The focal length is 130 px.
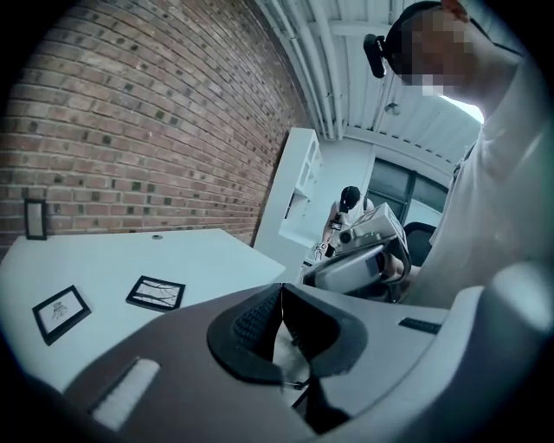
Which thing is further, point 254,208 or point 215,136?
point 254,208

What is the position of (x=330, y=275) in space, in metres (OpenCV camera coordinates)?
(0.044, 0.048, 0.104)

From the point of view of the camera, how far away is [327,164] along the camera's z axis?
2.28m

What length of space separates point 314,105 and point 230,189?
1.75 m

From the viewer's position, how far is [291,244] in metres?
1.31

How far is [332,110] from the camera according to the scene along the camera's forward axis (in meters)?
1.55

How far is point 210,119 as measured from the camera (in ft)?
2.04

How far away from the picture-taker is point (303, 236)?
1620mm

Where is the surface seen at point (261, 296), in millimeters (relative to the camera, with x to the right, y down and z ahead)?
(-12, 54, 83)

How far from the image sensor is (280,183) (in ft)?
4.43

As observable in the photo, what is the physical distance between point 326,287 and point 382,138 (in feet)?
10.15

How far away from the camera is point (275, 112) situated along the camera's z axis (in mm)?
1067

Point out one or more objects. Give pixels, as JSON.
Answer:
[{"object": "person", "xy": [345, 208]}]

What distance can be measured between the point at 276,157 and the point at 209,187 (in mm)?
859

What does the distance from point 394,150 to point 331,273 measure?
3.06 metres

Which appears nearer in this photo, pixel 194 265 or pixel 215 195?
pixel 194 265

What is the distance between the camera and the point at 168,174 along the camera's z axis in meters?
0.55
